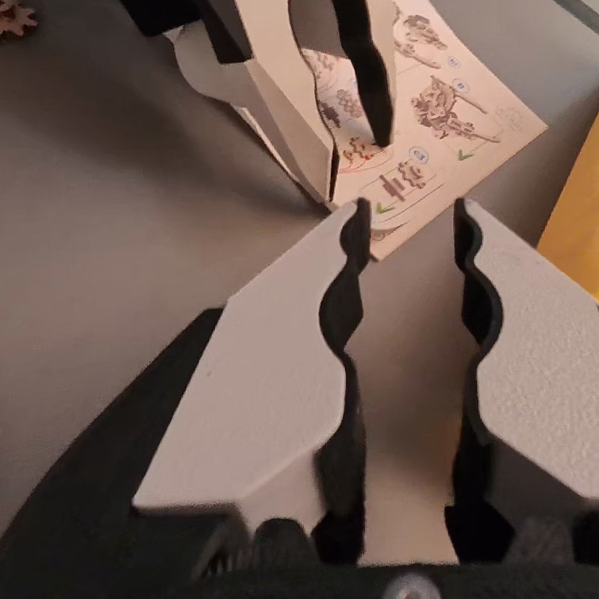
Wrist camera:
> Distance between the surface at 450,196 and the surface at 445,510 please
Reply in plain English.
13.2 cm
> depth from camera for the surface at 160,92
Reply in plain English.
It's roughly 22.5 cm from the lens.
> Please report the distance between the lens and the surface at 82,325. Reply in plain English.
I'd say 18.6 cm.
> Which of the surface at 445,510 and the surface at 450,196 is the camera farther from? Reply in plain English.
My answer is the surface at 450,196.
